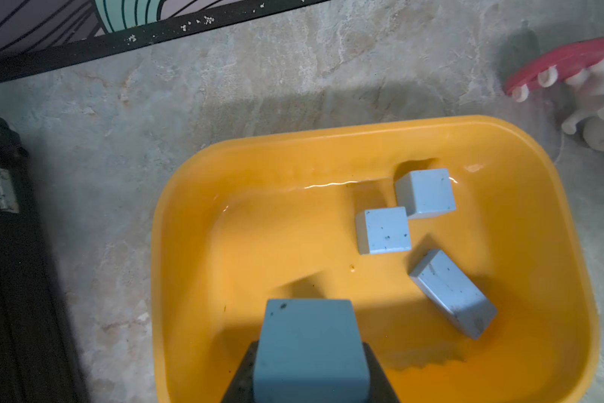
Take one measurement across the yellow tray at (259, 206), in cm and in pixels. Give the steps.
Actual size ≈ 24.6 cm
Opposite edges: (152, 278), (585, 270)
Size in pixels = √((585 - 152)² + (278 - 270)²) = 433 px
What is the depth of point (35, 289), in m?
0.170
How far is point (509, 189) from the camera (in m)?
0.182
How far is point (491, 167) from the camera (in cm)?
18.9
